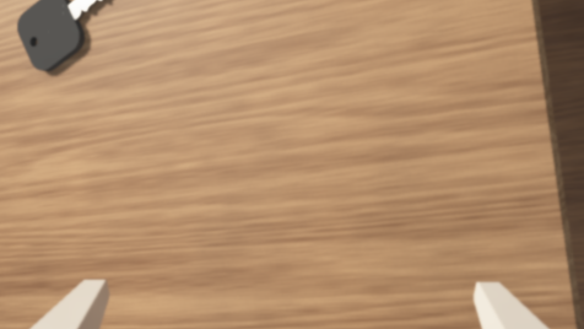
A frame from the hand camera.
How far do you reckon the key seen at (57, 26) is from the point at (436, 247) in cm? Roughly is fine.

17

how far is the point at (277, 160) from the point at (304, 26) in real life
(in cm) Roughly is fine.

5

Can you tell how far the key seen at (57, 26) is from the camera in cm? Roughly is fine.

23

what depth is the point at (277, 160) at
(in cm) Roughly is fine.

20

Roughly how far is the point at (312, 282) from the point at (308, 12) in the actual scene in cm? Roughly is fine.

9

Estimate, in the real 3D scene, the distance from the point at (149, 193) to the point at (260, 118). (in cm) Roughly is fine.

5

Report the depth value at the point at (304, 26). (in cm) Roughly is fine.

20

